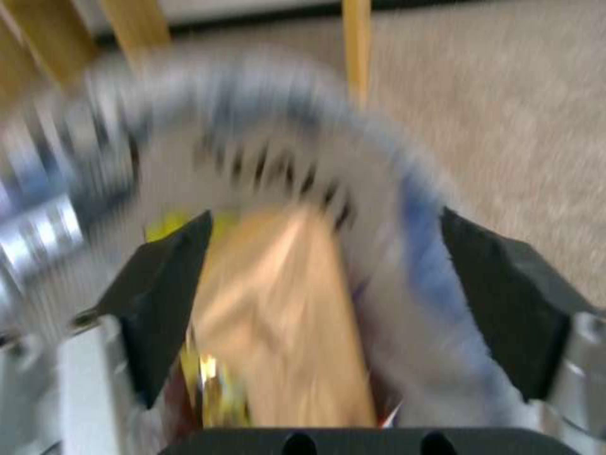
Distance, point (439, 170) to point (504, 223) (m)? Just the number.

0.141

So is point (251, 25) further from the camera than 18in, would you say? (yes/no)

yes

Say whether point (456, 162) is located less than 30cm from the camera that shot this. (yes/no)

no

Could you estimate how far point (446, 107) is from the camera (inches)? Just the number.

28.3

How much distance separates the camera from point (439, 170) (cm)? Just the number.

63.4

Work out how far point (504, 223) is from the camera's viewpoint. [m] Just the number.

0.555

